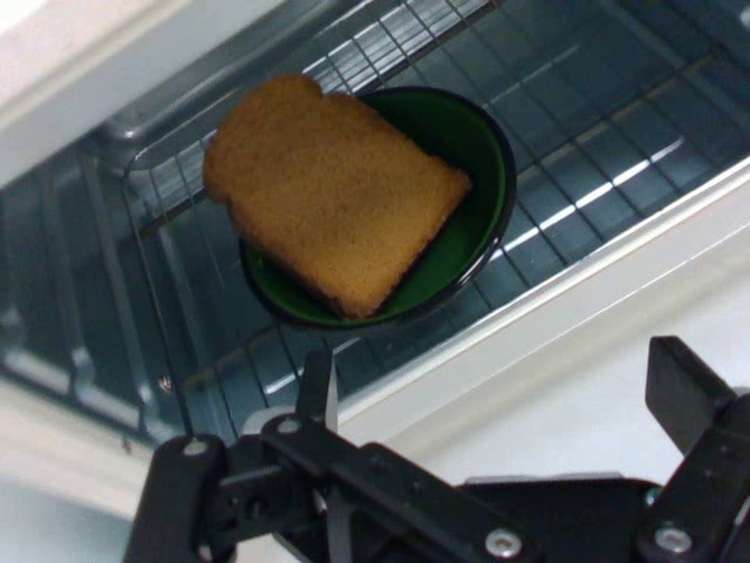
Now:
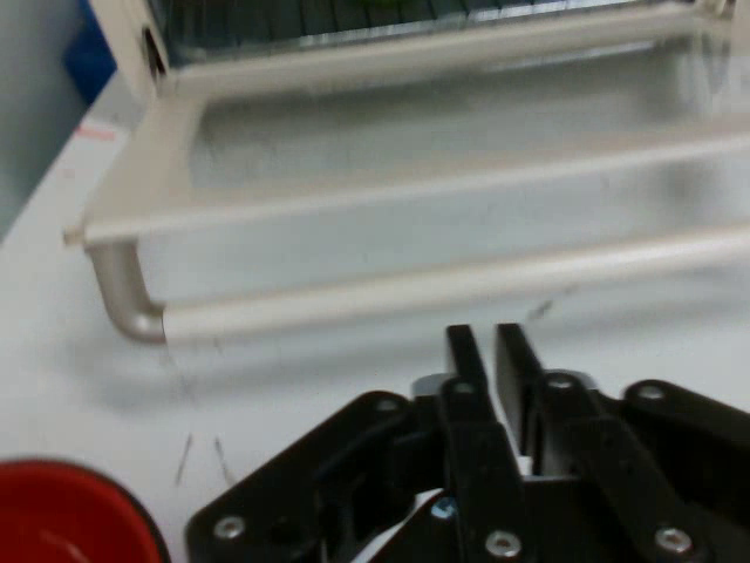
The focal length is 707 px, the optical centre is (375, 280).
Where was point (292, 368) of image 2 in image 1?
out of view
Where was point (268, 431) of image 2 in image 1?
out of view
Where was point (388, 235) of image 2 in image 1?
out of view
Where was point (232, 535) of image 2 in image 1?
on the gripper
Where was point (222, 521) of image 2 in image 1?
on the gripper
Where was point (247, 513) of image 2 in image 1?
on the gripper
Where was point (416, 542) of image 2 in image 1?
on the gripper
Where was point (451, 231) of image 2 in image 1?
out of view
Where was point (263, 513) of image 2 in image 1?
on the gripper
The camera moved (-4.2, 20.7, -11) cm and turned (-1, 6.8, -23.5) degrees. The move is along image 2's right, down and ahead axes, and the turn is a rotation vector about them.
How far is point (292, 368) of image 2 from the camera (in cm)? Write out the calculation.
Match in image 1: out of view, so can't triangulate
Depth by eye ≈ 38.4 cm
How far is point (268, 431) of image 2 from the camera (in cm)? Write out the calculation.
Match in image 1: out of view, so can't triangulate
Depth by eye ≈ 36.3 cm
